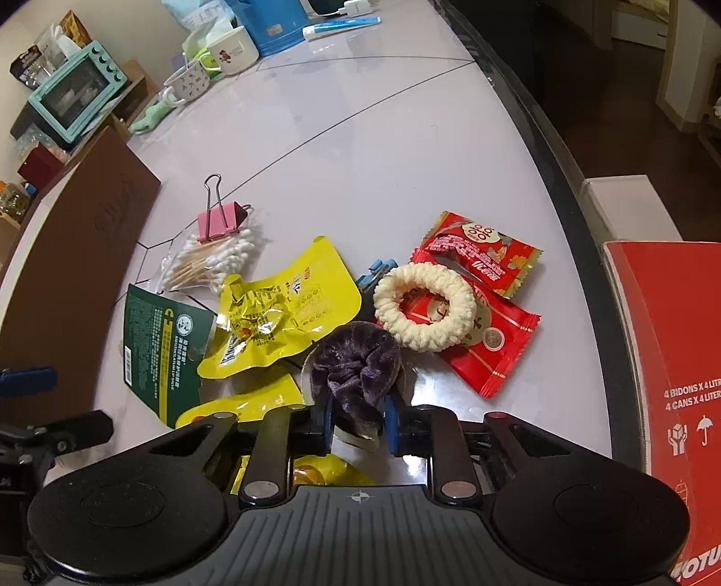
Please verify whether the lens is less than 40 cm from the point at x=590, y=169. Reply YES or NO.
NO
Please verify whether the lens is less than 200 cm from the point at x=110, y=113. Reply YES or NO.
YES
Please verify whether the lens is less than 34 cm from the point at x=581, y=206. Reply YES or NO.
YES
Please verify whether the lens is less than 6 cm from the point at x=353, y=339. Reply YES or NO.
NO
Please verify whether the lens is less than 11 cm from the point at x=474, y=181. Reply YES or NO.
NO
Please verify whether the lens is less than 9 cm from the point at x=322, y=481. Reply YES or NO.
NO
